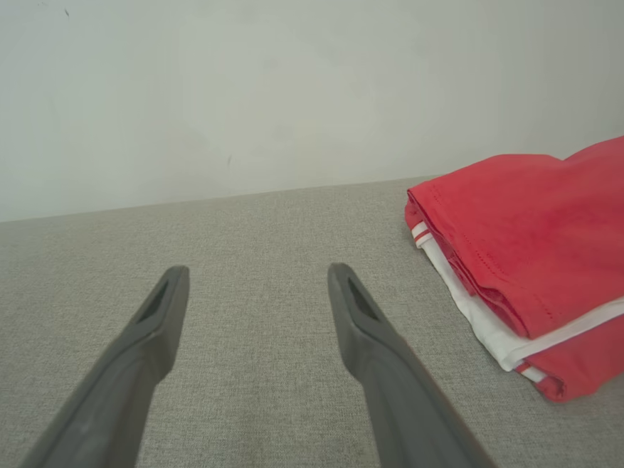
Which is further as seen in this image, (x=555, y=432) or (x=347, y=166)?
(x=347, y=166)

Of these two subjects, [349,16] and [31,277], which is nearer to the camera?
[31,277]

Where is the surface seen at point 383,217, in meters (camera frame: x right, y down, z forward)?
(0.069, -0.016, 0.359)

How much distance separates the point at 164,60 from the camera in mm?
507

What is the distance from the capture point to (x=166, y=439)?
0.17 m

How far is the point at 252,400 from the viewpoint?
192mm

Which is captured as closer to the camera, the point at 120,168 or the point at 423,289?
the point at 423,289

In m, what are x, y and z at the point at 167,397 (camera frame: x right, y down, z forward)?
(-0.086, 0.098, 0.192)

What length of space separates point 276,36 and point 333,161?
197mm

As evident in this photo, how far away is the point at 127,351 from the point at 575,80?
67.6 centimetres

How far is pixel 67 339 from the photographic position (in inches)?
9.21

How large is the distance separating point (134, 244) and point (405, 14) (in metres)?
0.45

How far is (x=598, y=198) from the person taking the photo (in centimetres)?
22.9

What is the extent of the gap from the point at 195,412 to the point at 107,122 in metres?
0.53

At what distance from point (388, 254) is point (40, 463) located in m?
0.28

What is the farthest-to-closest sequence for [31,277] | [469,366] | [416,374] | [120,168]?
[120,168], [31,277], [469,366], [416,374]

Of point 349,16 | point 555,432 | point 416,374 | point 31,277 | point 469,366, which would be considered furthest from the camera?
point 349,16

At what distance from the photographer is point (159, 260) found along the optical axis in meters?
0.32

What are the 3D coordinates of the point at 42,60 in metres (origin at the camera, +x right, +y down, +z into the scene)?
(-0.403, -0.263, 0.495)

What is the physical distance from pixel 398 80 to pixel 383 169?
133 mm

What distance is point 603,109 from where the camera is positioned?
569 millimetres

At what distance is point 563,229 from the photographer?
227 millimetres

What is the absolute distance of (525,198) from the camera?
252 mm
